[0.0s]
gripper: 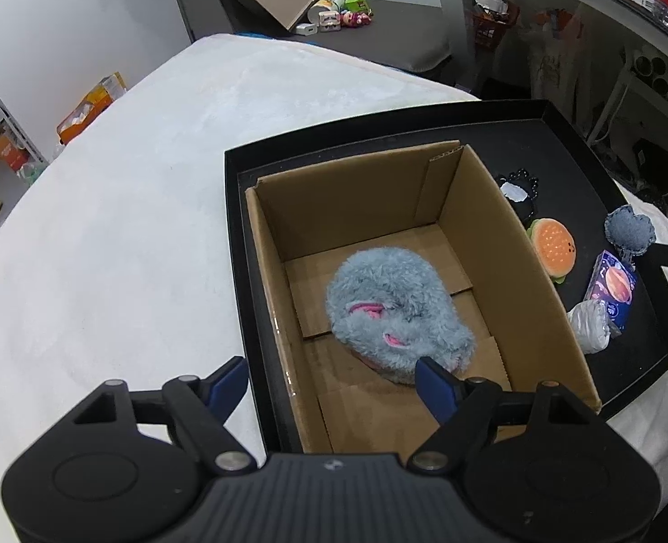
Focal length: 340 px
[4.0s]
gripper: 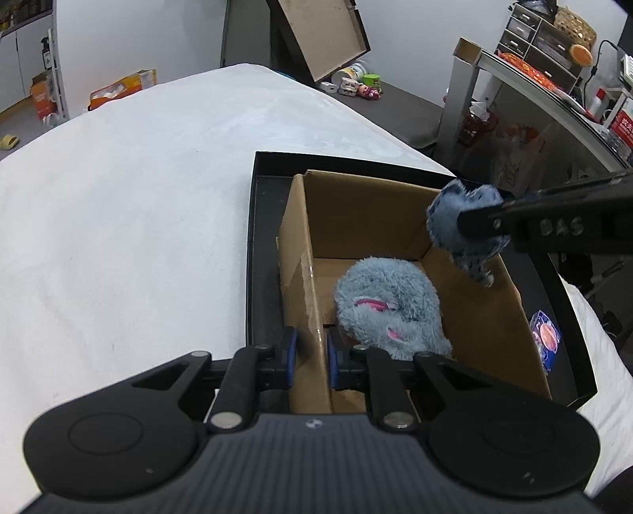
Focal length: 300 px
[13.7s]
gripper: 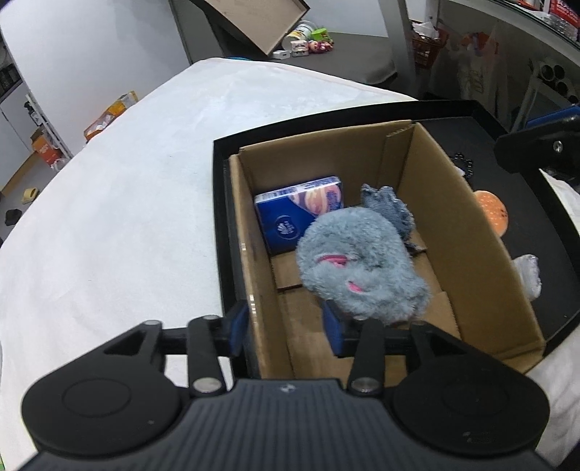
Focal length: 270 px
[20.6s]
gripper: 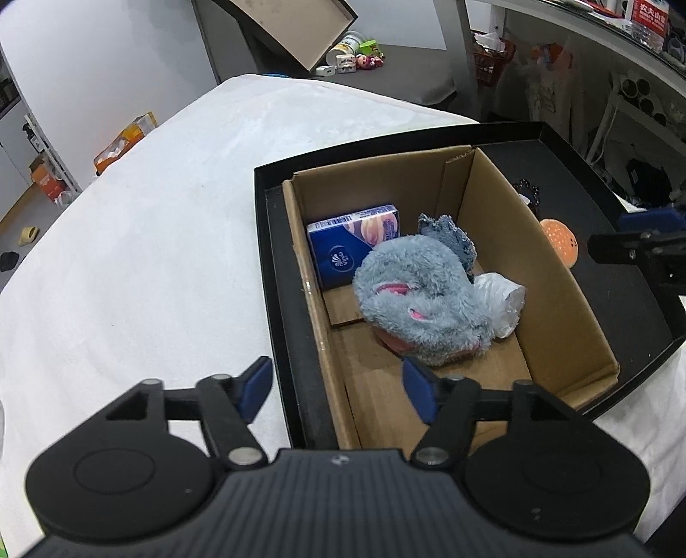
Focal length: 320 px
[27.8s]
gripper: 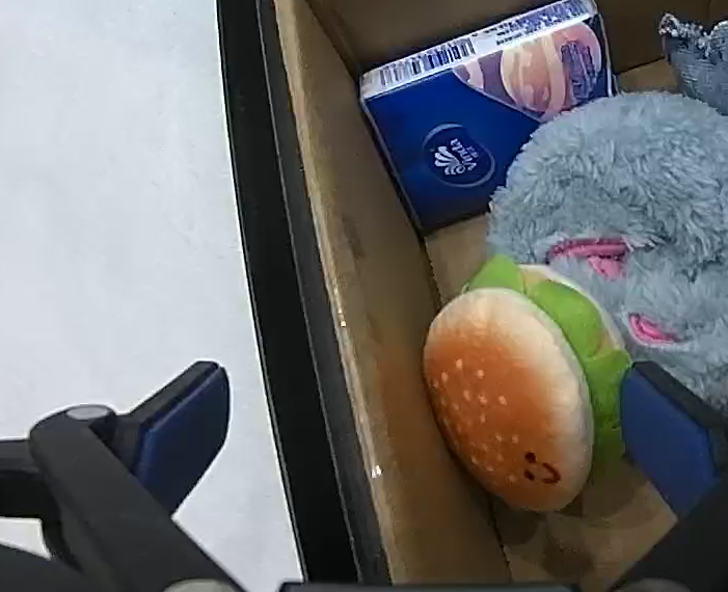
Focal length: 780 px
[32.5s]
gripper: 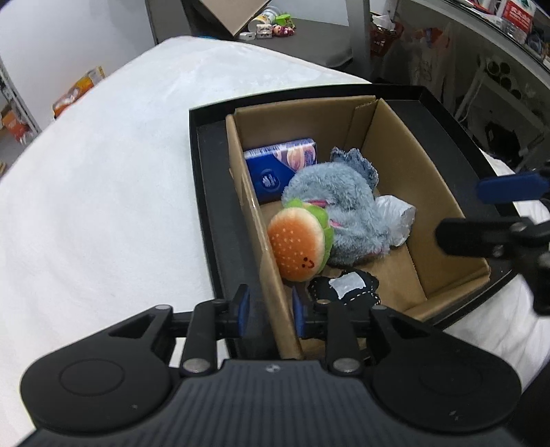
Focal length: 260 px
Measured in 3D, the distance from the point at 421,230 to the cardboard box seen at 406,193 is 39mm.
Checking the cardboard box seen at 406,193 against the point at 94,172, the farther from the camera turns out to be the point at 94,172.
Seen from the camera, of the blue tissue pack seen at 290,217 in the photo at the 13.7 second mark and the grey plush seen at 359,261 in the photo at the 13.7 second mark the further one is the blue tissue pack.
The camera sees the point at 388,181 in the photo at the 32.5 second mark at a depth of 245mm.
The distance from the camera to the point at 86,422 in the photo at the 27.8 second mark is 101mm.
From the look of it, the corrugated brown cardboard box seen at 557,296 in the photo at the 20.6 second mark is 169mm from the camera.
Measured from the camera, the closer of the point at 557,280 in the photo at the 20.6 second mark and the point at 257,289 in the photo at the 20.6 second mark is the point at 557,280 in the photo at the 20.6 second mark.
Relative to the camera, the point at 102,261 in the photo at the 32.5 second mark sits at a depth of 246mm.
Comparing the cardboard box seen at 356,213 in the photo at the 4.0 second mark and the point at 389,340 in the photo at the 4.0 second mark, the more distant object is the cardboard box seen at 356,213 in the photo at the 4.0 second mark.
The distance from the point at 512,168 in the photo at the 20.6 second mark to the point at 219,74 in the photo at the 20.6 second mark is 1691mm.
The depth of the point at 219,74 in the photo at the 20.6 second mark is 1380mm.
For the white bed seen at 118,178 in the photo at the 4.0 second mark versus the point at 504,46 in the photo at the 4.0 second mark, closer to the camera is the white bed seen at 118,178 in the photo at the 4.0 second mark.
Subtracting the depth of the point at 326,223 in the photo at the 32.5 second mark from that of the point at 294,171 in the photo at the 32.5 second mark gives 65mm.
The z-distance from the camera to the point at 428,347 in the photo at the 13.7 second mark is 73mm.
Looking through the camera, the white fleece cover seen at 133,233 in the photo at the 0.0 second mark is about 331mm away.
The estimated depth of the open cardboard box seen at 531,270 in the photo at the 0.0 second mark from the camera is 179mm.
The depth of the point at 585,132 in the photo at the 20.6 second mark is 510mm.
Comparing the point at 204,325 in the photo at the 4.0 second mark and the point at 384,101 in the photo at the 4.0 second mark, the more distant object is the point at 384,101 in the photo at the 4.0 second mark.
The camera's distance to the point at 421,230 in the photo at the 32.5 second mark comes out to 210mm.
